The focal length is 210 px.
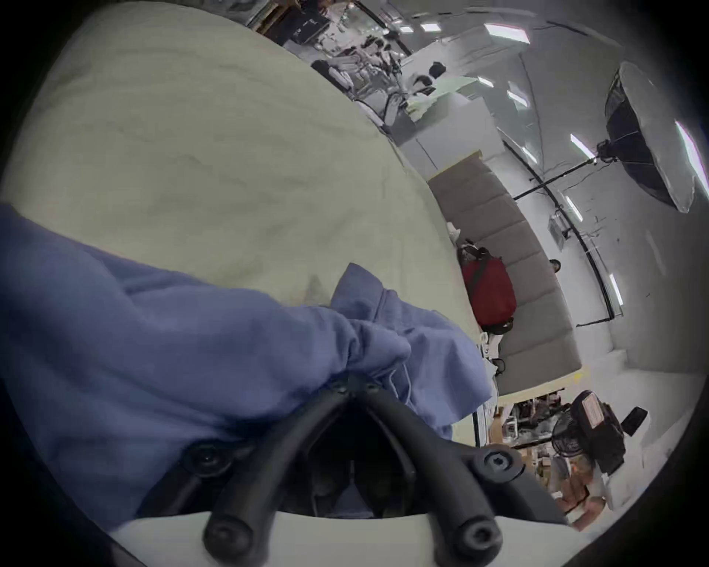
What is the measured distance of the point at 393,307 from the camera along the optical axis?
143 millimetres

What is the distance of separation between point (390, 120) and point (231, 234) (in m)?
3.100

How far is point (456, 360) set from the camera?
124 millimetres

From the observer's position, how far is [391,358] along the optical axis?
0.102 m

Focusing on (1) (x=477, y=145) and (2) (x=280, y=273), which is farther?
(1) (x=477, y=145)

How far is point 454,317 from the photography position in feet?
1.305

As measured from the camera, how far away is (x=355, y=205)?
233mm

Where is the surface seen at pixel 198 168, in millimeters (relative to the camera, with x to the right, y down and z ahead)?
(-97, -72, 93)

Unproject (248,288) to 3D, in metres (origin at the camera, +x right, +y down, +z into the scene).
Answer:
(-0.055, 0.002, 0.100)

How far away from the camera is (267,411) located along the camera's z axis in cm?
7.2

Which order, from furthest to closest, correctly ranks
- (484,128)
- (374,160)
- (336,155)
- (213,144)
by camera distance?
(484,128) > (374,160) > (336,155) > (213,144)

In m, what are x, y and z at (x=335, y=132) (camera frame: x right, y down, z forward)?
(-0.034, -0.255, 0.294)

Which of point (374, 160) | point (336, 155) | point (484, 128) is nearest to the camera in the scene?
point (336, 155)

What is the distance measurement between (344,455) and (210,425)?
0.058m

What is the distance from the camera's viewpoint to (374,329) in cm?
10.5

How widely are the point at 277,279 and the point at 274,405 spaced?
0.069 meters

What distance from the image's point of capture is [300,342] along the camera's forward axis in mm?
87

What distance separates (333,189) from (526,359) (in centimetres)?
81.0

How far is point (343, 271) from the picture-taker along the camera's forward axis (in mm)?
167

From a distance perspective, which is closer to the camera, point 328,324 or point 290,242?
point 328,324

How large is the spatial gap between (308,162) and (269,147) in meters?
0.049

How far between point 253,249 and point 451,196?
1.047 metres
